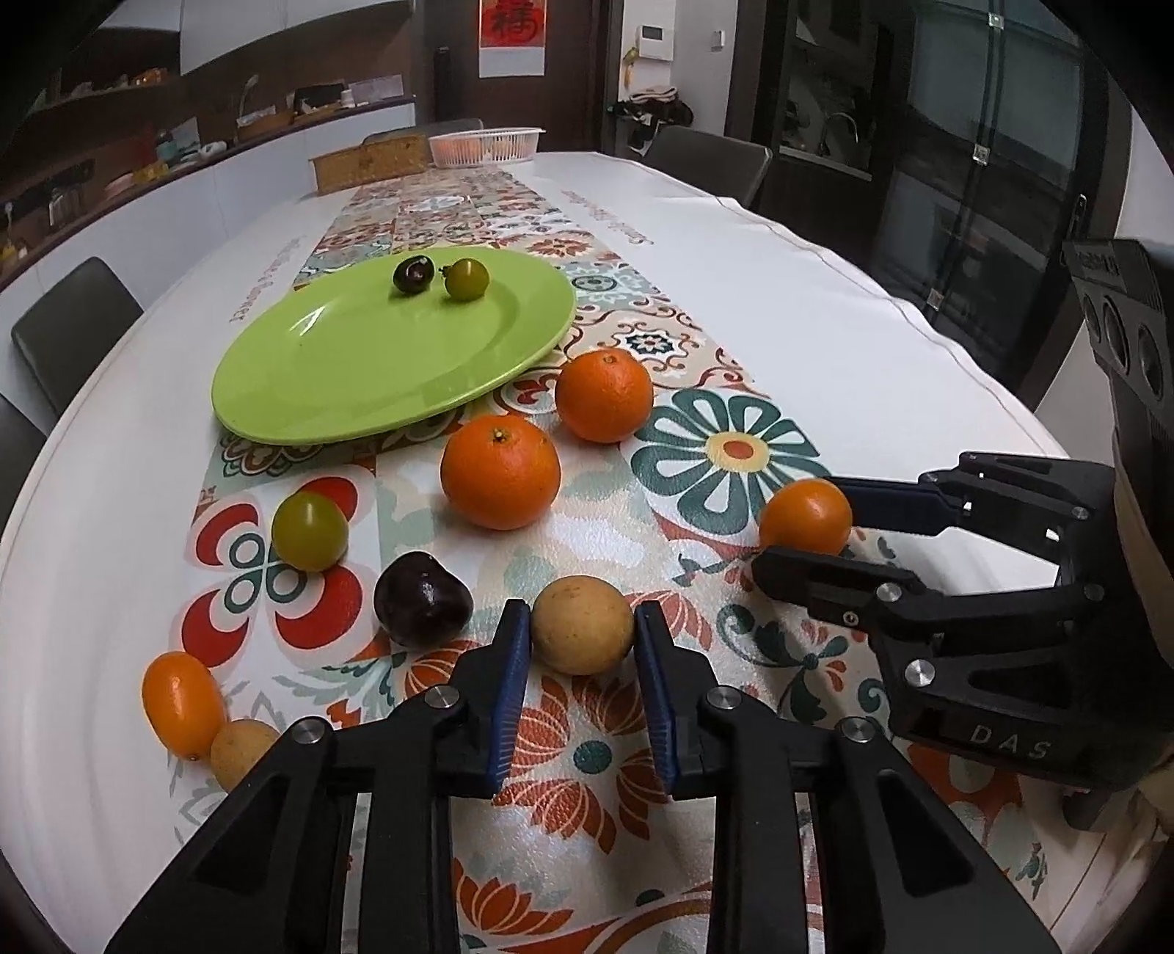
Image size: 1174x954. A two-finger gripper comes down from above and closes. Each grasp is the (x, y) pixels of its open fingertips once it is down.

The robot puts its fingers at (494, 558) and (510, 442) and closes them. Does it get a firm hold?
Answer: Yes

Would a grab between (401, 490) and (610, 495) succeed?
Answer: Yes

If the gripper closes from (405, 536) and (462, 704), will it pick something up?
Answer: Yes

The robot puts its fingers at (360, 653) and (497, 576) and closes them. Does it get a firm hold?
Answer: Yes

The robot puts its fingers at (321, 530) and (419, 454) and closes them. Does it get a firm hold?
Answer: No

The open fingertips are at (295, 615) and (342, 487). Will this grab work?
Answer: Yes

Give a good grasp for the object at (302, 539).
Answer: [[266, 586], [369, 506]]

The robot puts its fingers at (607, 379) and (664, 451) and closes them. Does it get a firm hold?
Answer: Yes

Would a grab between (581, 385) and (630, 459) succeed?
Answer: Yes

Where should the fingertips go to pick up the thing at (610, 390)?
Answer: [[531, 420], [661, 401]]

